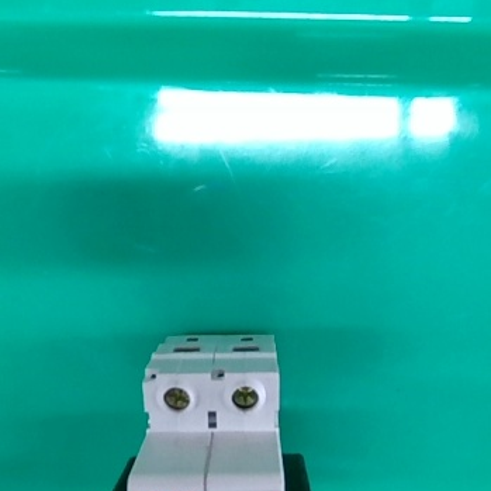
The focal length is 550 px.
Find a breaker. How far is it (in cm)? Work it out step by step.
Position in the image: (208, 477)
Opposite edges: (130, 478), (283, 478)
Size in pixels = 283 − 130 = 153 px
Physical size ≈ 3.6 cm
Distance from the camera = focal length × physical size ÷ size in pixels = 550 × 3.6 ÷ 153 = 12.9 cm
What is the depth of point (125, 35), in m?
0.149
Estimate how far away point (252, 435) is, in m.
0.143
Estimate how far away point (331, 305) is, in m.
0.187
